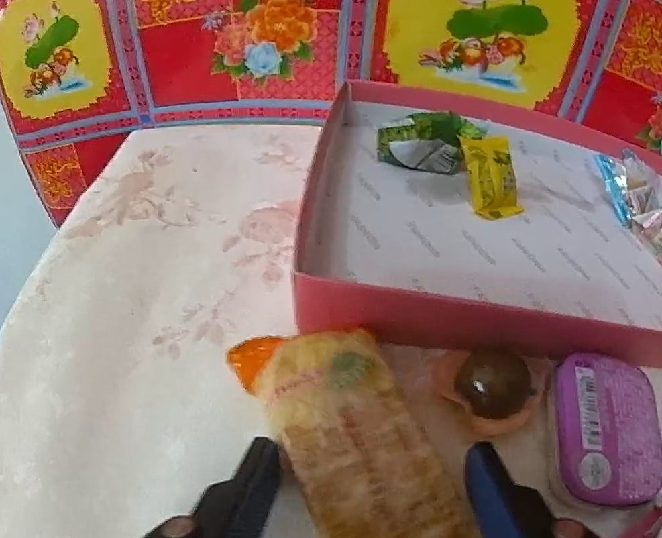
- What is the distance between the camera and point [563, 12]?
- It's roughly 18.2 centimeters from the lens.
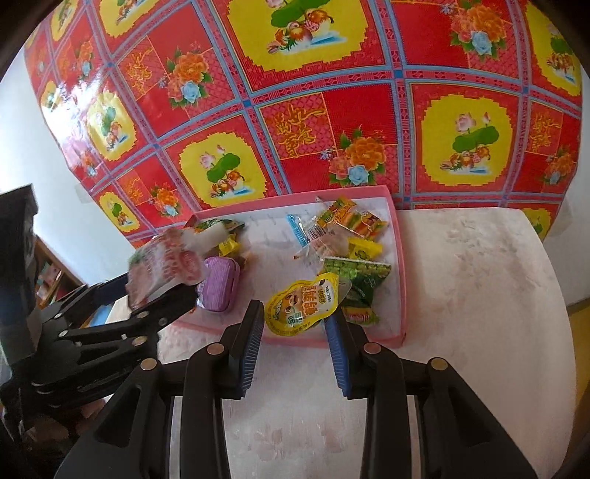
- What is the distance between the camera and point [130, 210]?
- It's roughly 34.8 centimeters from the lens.
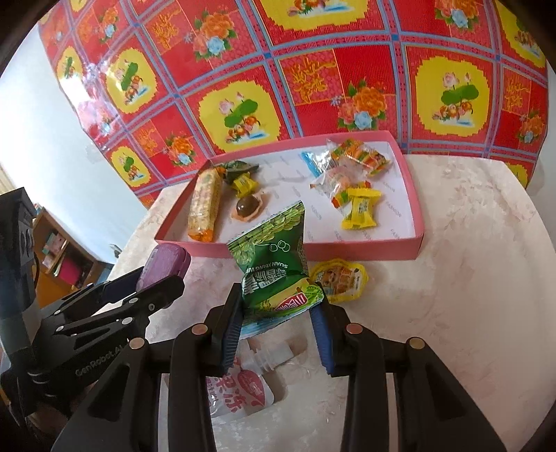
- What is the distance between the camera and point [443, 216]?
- It's roughly 16.1 centimeters from the lens.
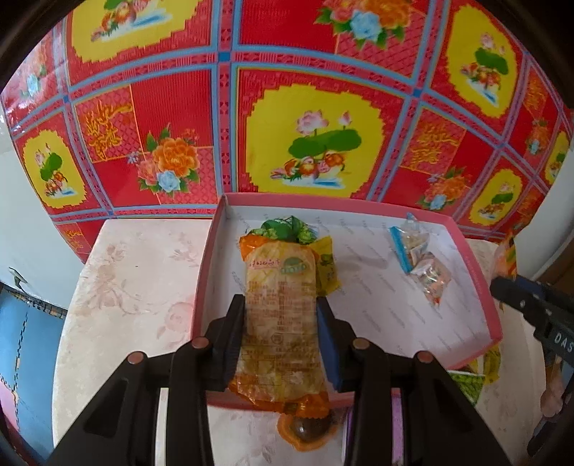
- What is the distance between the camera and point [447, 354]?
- It's roughly 14.0 centimeters from the lens.
